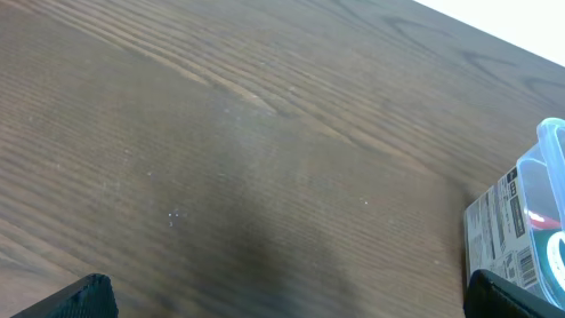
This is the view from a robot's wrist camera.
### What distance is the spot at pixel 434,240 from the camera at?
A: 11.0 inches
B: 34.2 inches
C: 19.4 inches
A

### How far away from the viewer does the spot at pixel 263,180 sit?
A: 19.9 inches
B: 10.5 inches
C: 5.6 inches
B

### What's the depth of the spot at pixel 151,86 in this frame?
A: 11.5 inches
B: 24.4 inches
A

